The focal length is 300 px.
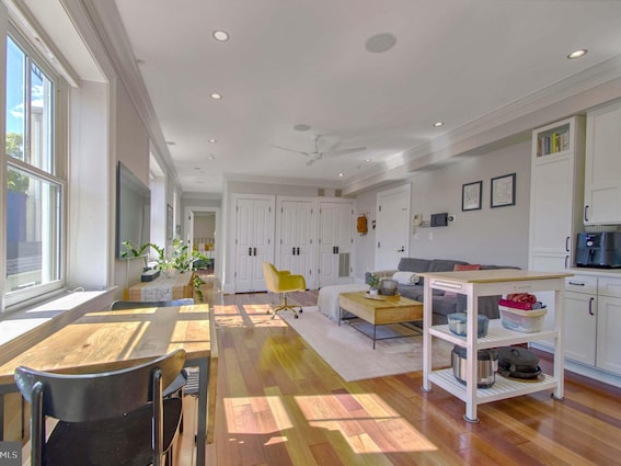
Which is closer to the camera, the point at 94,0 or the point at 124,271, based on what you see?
the point at 94,0

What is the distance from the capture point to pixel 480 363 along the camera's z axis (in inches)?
87.0

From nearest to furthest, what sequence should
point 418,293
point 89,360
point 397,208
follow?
point 89,360
point 418,293
point 397,208

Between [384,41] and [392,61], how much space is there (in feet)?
1.01

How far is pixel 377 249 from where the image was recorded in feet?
22.0

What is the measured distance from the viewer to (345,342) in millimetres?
3437

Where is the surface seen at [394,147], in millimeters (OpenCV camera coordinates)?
(1351, -1382, 4934)

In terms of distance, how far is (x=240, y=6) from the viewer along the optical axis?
1.90m

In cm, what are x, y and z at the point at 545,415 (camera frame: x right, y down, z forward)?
(160, 124, 213)

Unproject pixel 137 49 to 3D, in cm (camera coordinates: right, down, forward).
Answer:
(-139, -146, 234)

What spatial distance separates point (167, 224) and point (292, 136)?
3010 mm

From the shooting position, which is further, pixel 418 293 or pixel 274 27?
pixel 418 293

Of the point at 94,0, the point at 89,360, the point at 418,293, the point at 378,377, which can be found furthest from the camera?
the point at 418,293

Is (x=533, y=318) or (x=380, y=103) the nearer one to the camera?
(x=533, y=318)

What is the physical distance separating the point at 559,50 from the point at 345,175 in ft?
14.9

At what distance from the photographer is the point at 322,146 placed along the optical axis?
4.76m

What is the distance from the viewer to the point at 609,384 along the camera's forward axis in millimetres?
2606

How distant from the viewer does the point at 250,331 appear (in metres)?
3.77

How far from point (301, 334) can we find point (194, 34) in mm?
3179

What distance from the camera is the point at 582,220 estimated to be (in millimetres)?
2975

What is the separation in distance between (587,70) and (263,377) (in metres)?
3.87

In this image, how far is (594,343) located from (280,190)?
5704 mm

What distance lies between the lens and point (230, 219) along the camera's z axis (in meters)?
6.53
